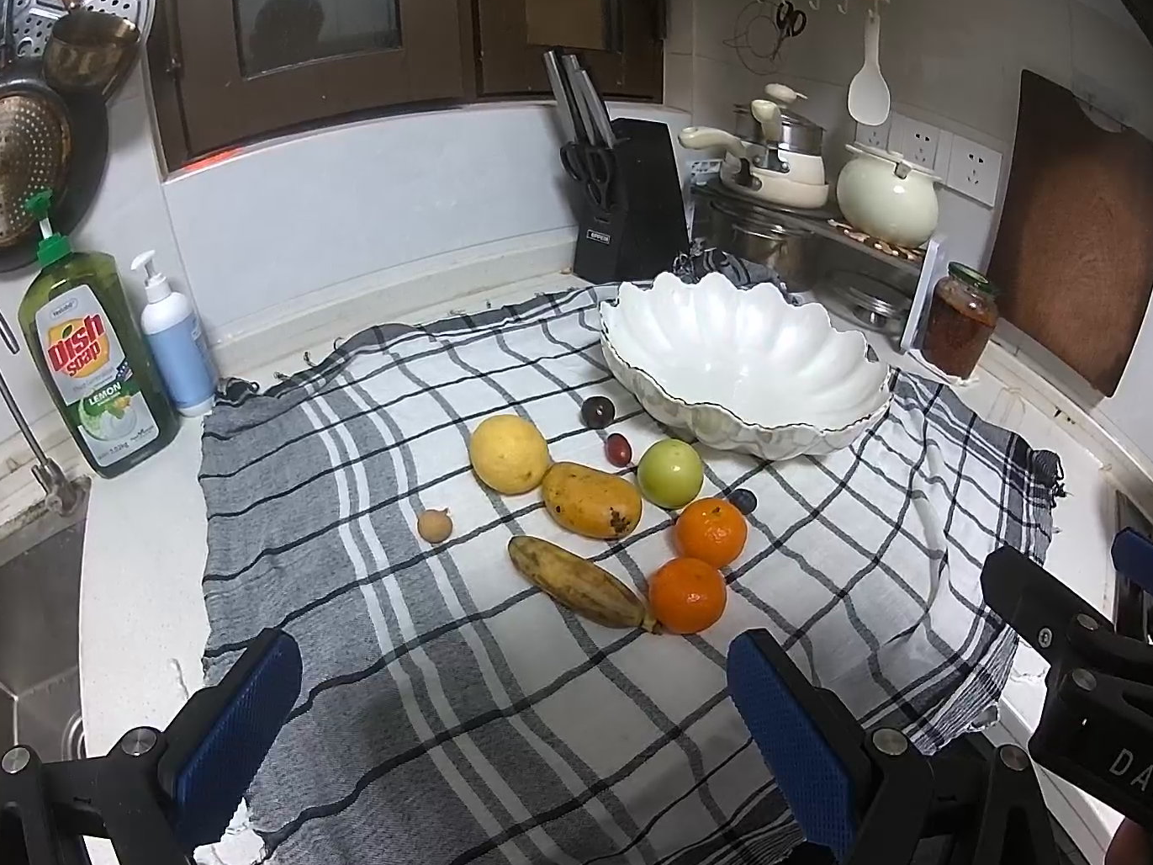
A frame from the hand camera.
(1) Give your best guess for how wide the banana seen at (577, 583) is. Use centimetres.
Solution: approximately 3.1 centimeters
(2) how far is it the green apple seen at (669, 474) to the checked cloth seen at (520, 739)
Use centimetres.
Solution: approximately 19.8 centimeters
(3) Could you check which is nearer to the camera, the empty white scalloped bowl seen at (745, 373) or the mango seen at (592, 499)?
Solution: the mango
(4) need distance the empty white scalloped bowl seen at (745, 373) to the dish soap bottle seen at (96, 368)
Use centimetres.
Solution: approximately 64.2 centimeters
